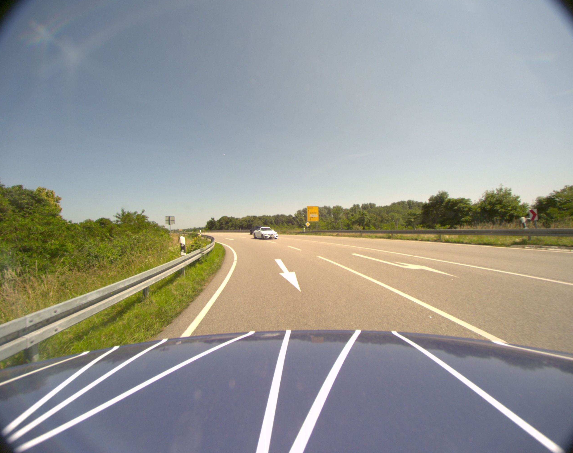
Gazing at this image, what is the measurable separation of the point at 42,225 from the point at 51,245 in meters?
1.00

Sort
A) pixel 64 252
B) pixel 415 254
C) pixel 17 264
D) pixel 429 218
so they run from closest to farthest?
pixel 17 264
pixel 64 252
pixel 415 254
pixel 429 218

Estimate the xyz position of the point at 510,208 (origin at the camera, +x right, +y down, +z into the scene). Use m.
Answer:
(25.94, -2.09, 23.50)

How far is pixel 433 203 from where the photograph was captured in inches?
1241

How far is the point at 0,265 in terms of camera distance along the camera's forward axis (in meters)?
5.20

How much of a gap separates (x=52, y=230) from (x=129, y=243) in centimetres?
349

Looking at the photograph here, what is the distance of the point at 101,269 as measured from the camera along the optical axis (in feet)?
23.9

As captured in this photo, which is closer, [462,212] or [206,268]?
[206,268]

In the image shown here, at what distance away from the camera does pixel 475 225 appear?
85.4 ft

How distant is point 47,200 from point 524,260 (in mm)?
47259

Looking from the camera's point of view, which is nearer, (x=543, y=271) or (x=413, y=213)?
(x=543, y=271)

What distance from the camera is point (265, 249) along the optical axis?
47.3 ft

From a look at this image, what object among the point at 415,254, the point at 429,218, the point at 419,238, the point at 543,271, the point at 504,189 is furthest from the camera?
the point at 429,218

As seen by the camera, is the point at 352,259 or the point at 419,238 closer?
the point at 352,259

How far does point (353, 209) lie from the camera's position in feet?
152

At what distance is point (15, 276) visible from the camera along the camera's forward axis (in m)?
5.31

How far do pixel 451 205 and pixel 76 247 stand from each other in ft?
121

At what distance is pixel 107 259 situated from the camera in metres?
7.81

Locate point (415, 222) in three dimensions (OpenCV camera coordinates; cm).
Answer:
(2131, -72, 3362)

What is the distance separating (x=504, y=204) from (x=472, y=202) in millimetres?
3143

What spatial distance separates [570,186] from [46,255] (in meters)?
39.3

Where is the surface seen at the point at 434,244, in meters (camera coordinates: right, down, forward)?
(9.02, 1.11, 12.44)

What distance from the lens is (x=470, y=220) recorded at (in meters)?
25.4
